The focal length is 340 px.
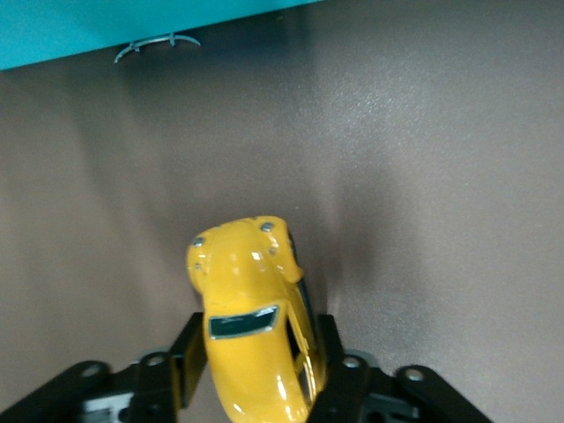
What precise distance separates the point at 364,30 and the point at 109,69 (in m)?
0.118

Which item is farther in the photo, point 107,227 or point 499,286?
point 107,227

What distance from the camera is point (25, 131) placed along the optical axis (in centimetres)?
17.1

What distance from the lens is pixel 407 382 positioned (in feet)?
0.342

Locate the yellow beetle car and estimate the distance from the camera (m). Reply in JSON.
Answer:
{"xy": [251, 292], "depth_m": 0.124}

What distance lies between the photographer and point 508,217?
5.70 inches

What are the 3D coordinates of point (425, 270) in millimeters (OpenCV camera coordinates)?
(63, 25, 153)

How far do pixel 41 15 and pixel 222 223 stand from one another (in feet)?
0.335

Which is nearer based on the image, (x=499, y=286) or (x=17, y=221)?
(x=499, y=286)

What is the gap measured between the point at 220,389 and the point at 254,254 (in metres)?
0.051

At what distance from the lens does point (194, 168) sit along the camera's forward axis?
0.529 feet

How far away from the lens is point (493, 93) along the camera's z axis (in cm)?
13.8

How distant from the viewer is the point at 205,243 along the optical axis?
13.5cm

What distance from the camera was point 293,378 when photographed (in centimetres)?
12.2

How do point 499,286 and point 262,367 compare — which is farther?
point 499,286

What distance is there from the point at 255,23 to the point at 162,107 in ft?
0.185

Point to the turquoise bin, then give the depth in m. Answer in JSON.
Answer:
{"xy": [133, 21], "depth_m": 0.134}

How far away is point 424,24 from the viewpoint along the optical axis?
0.138 m

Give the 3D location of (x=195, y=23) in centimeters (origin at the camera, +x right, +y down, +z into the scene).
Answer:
(-3.8, -8.2, 14.5)
